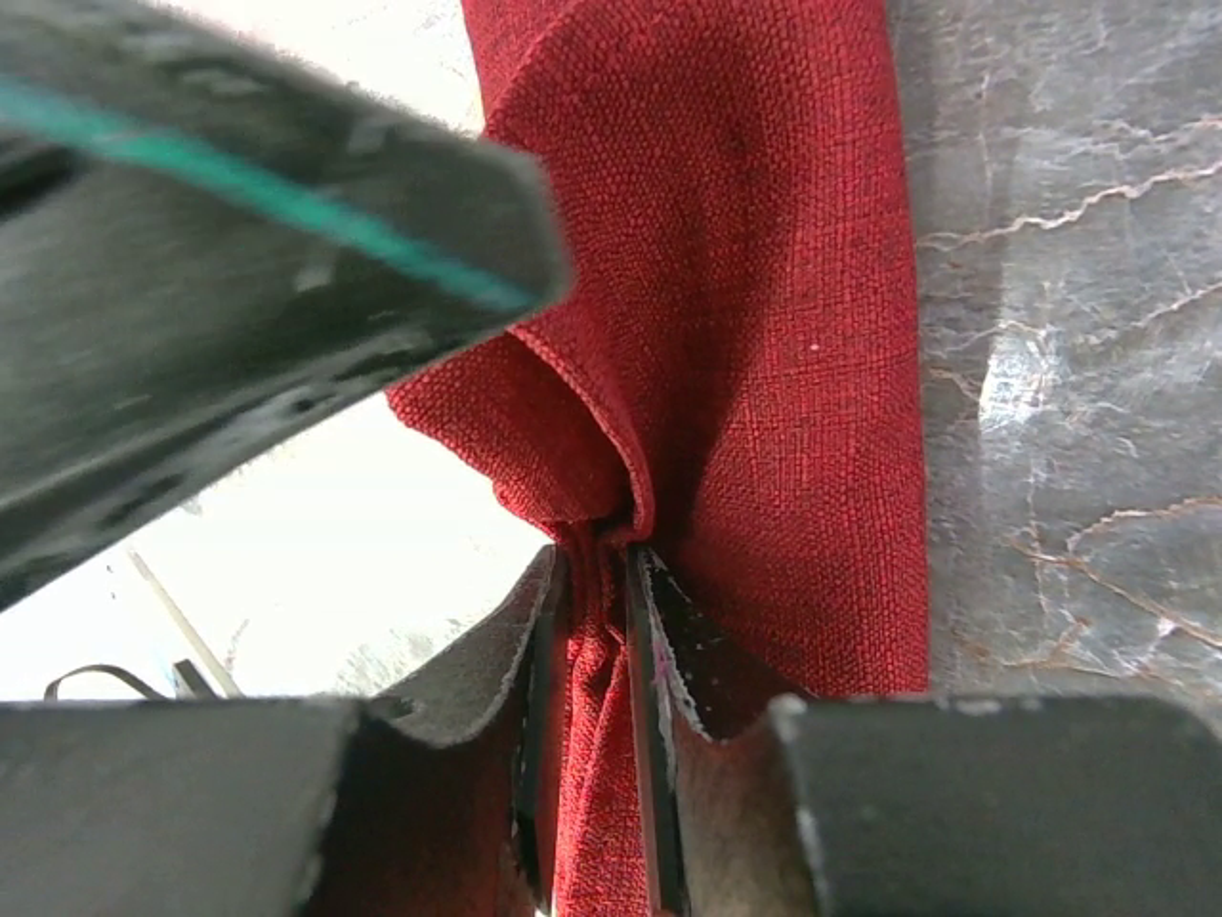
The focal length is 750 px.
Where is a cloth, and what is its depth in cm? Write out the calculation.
Pixel: (715, 405)
Endpoints: (469, 461), (919, 442)
Apparent span = sqrt((919 - 469)**2 + (461 - 442)**2) = 450 px
Real span ~ 6.8 cm
Distance = focal length * real span / apparent span = 750 * 6.8 / 450 = 11.3 cm
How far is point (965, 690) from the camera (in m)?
0.120
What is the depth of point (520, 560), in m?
0.201
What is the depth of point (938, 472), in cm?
11.6
